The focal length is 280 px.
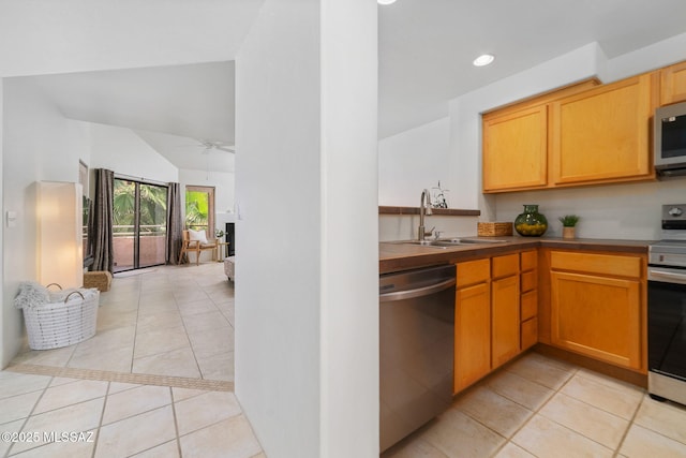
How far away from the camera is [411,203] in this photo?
4.02 metres

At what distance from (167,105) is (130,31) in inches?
59.1

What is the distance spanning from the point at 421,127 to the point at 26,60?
3730 mm

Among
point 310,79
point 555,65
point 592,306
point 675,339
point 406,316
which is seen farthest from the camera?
point 555,65

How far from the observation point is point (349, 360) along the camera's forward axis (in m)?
0.88

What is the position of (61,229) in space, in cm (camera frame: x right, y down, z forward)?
(-273, 0, 269)

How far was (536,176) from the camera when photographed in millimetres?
2486

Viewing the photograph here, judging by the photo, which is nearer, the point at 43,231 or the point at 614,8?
the point at 614,8

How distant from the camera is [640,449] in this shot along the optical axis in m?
1.28

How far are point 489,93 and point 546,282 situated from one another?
6.08 ft

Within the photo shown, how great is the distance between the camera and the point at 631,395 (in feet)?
5.55

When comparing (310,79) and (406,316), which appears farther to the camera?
(406,316)

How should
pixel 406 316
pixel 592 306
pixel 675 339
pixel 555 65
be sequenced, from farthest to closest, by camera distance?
pixel 555 65
pixel 592 306
pixel 675 339
pixel 406 316

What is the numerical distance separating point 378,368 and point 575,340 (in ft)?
5.95

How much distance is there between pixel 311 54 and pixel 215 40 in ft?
3.22

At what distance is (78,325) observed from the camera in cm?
242

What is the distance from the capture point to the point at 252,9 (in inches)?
48.8

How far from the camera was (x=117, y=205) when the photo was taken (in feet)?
18.6

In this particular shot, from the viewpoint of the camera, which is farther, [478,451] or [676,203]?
[676,203]

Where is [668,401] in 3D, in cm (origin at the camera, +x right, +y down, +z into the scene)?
(189, 100, 161)

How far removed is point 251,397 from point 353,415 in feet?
2.60

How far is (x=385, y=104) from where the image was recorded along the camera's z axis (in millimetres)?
3193

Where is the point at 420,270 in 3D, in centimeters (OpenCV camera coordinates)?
(36, 19, 127)
